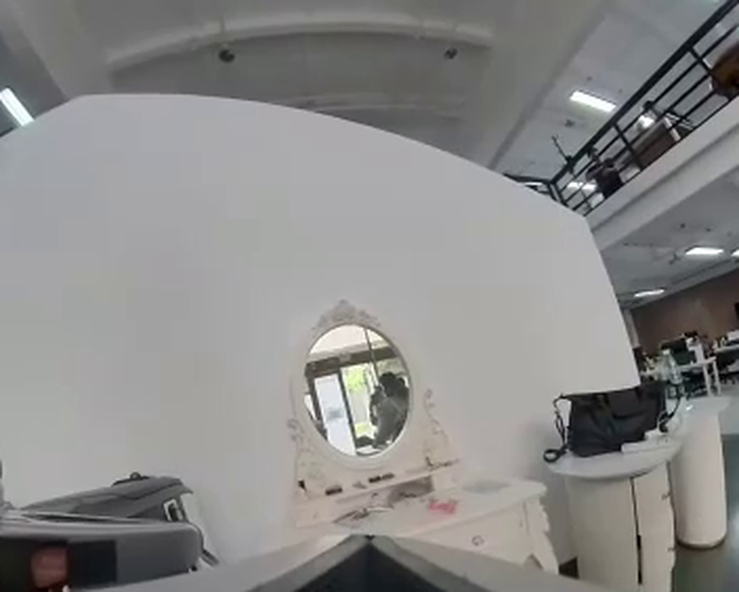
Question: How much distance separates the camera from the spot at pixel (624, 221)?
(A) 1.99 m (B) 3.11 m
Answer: B

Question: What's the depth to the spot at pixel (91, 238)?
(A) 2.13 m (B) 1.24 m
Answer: B

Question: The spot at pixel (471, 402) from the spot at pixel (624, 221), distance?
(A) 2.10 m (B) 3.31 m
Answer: B

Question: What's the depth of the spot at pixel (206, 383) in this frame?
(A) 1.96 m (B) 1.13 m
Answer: B

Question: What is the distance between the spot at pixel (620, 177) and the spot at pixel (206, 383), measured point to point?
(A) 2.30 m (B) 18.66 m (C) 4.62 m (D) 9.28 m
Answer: C

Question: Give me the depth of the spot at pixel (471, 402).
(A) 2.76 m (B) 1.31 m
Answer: B

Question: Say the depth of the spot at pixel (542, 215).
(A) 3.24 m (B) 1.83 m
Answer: B

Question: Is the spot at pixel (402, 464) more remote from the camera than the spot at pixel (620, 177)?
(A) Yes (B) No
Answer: B

